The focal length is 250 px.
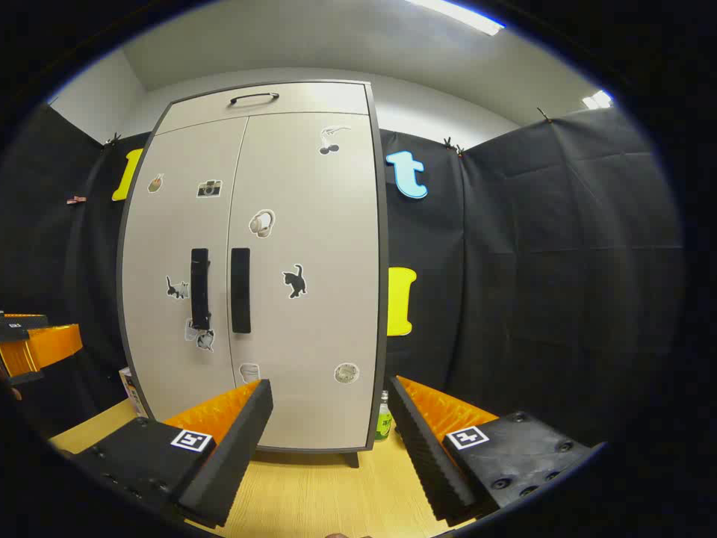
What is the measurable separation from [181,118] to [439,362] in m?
1.36

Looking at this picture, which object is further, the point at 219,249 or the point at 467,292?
the point at 467,292

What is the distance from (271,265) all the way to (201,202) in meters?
0.19

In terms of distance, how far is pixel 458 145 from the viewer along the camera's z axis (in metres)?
1.12

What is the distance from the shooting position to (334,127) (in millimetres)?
390

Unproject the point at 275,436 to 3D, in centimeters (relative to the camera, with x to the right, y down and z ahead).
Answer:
(-15.6, 39.0, 35.5)

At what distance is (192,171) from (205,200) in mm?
88

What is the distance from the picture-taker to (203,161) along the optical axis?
34.4 cm

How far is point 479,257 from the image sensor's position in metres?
0.99

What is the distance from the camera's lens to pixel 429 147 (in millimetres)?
1061

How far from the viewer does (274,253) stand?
1.189ft

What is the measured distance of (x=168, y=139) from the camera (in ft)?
1.06

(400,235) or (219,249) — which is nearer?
(219,249)

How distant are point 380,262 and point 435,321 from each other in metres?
0.73

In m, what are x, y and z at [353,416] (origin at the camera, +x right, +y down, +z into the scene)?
(0.000, 0.322, 0.381)

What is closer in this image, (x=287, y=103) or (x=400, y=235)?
(x=287, y=103)

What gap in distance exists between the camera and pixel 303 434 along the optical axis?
36.5 centimetres
